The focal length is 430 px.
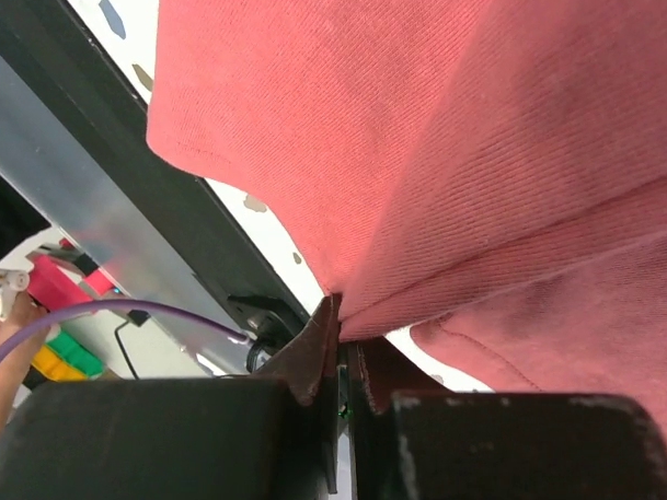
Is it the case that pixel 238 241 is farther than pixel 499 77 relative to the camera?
Yes

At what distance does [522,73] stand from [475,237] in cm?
3.2

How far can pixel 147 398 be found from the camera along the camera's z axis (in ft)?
0.110

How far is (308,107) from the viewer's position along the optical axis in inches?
4.80

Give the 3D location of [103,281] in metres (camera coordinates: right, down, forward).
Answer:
(-0.391, 0.054, 0.740)

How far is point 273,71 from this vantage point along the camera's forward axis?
0.120m

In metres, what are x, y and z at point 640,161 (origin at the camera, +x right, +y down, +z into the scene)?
(0.051, -0.015, 0.069)

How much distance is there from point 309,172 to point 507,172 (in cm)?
7.2

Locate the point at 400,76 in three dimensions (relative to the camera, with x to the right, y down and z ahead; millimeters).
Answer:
(16, -40, 100)

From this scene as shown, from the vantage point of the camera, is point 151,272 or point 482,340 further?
point 151,272

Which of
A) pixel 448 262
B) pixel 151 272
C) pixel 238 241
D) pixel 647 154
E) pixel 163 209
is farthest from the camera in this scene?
pixel 151 272

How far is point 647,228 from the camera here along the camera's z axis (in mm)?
74

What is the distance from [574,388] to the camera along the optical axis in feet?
0.469

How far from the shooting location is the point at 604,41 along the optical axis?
0.063m

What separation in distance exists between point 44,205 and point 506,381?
591 millimetres

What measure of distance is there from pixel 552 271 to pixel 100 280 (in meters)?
0.784

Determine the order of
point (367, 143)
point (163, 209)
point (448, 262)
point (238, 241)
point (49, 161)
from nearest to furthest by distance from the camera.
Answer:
point (448, 262) → point (367, 143) → point (238, 241) → point (163, 209) → point (49, 161)

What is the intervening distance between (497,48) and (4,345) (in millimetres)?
321

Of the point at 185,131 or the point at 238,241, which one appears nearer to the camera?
the point at 185,131

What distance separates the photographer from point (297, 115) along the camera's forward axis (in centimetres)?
12.6

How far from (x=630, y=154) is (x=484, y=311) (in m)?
0.074

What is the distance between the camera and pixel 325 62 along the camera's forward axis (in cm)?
10.9

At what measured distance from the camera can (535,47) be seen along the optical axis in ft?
0.226
